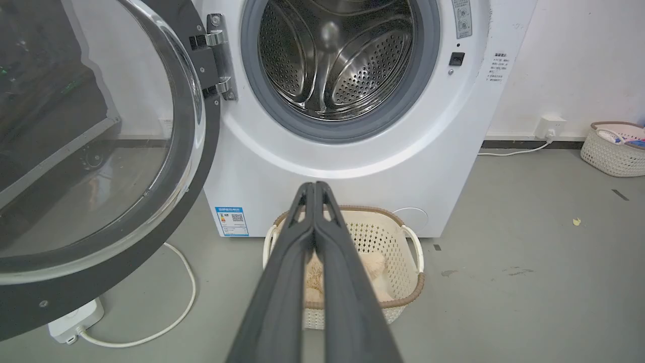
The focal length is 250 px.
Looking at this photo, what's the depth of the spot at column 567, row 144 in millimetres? 1093
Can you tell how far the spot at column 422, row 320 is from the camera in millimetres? 528
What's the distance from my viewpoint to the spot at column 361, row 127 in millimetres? 505
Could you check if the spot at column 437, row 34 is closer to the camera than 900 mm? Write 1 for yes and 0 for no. 1
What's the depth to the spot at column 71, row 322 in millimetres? 486
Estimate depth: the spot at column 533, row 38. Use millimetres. 850
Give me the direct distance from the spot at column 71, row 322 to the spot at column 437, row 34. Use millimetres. 907
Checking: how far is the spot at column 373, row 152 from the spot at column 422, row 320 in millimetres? 382
